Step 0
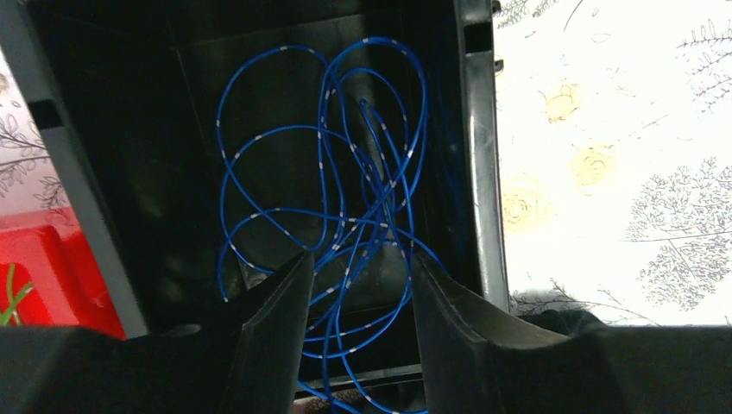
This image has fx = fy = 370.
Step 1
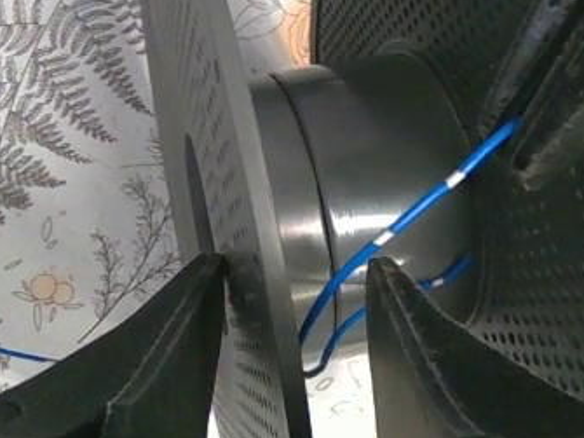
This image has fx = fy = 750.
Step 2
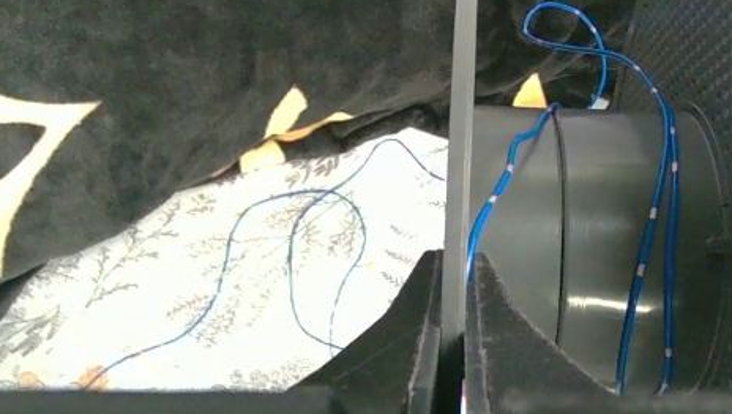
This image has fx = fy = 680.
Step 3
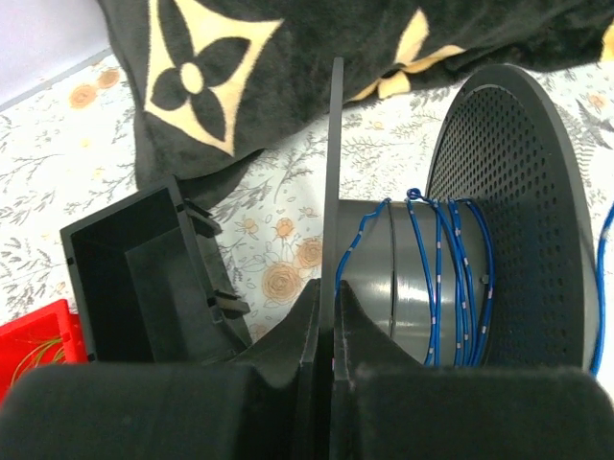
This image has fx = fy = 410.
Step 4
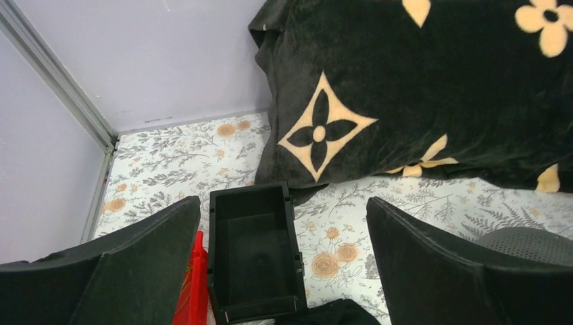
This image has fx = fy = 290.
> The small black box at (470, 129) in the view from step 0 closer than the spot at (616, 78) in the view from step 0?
Yes.
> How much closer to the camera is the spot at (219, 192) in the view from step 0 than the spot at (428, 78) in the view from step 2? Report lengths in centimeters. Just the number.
30.9
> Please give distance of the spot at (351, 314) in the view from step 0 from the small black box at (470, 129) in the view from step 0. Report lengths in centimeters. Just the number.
13.2
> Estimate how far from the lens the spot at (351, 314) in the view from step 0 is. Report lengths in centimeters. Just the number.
20.0
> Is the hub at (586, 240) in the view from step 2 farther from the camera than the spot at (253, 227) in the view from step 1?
Yes.
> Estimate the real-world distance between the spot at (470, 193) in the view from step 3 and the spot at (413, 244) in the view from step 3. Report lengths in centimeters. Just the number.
4.0
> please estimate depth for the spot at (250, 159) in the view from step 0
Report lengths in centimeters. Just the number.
17.4
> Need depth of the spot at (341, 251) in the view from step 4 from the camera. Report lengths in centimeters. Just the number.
45.3
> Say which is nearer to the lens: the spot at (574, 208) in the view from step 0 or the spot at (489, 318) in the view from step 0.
spot at (489, 318) in the view from step 0
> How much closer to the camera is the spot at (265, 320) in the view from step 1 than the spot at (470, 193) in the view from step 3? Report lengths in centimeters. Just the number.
5.7
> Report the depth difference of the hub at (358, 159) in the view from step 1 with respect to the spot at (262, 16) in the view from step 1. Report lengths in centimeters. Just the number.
-13.8
